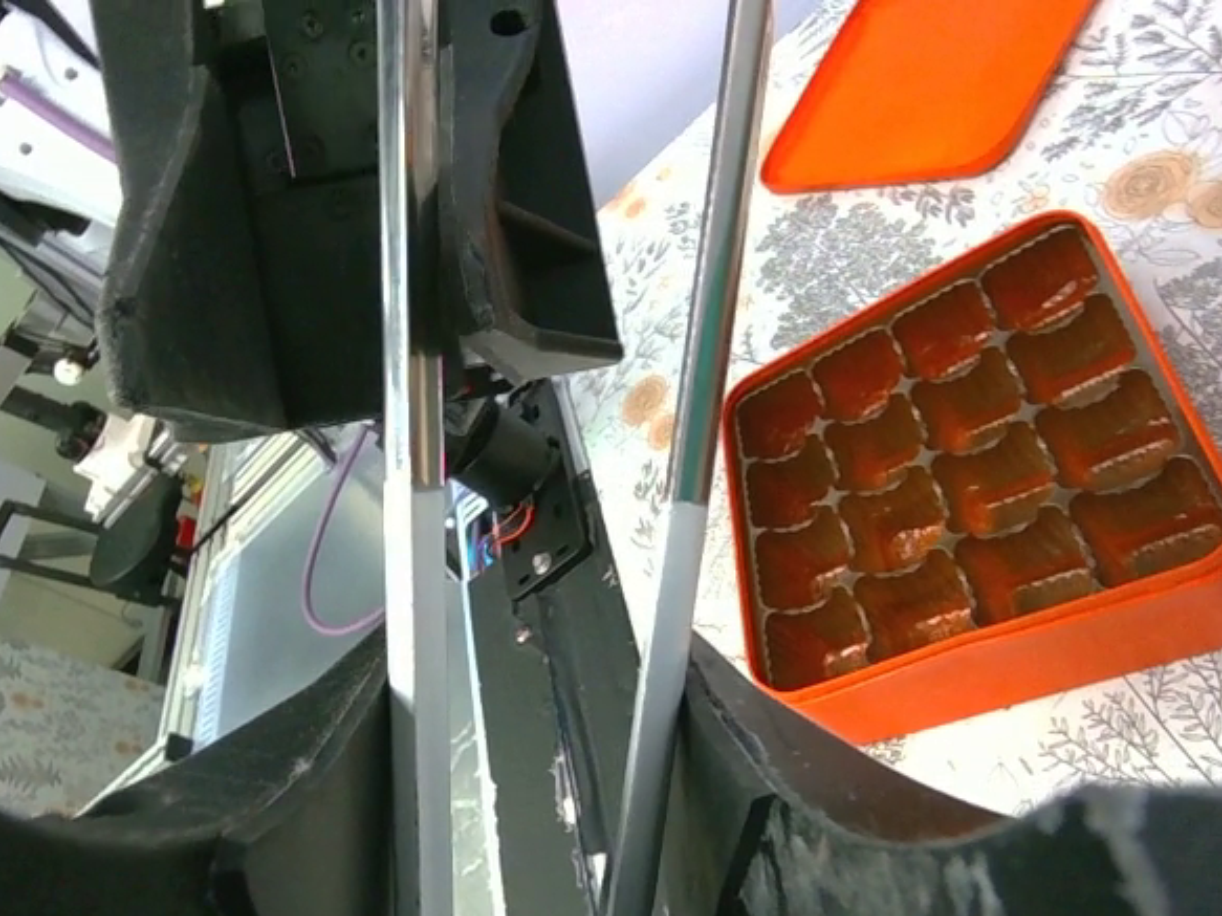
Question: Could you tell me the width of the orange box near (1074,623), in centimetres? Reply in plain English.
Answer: roughly 18.3 centimetres

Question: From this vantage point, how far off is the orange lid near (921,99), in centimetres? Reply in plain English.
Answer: 55.9 centimetres, roughly.

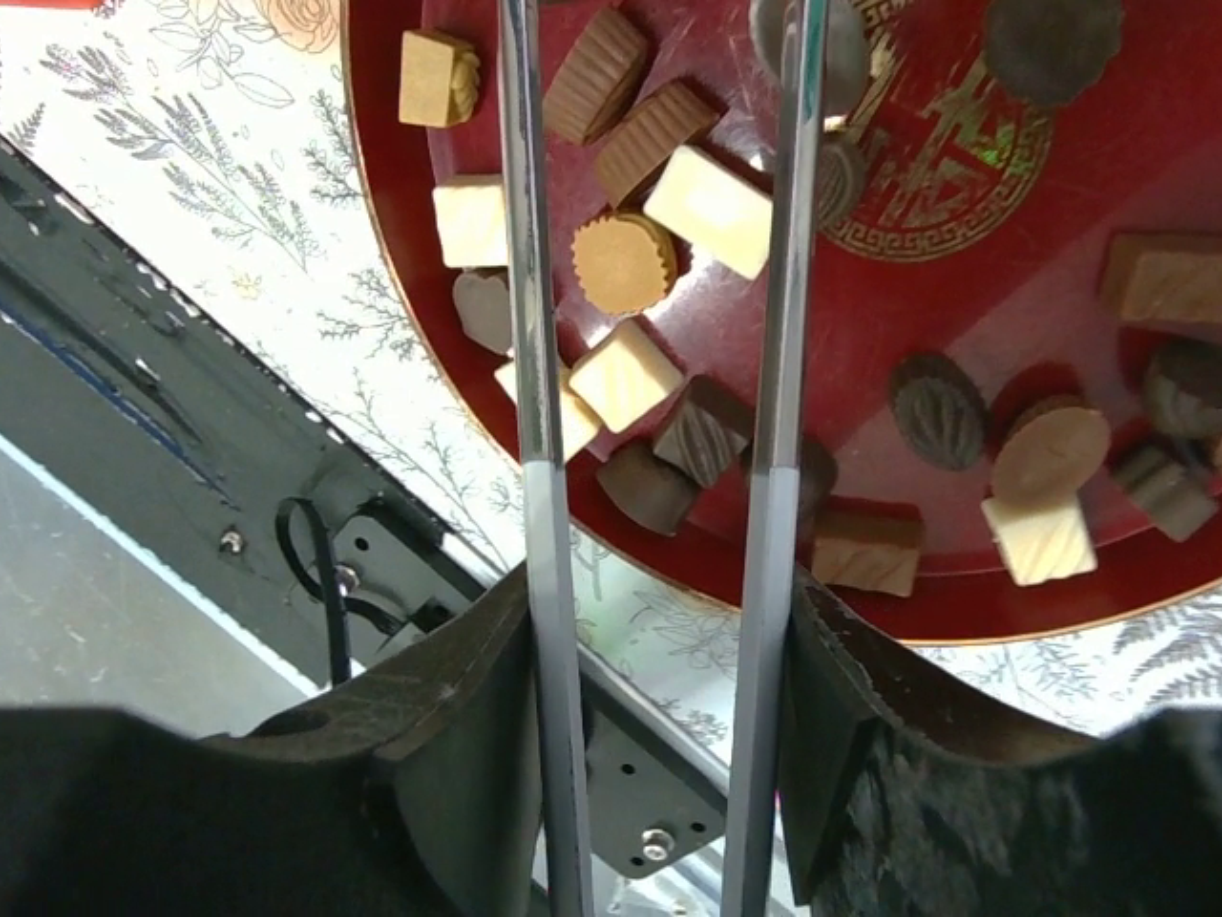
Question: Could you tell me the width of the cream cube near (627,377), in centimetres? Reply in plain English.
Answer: roughly 2.7 centimetres

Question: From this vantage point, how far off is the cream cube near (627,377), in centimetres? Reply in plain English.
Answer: 25.1 centimetres, roughly.

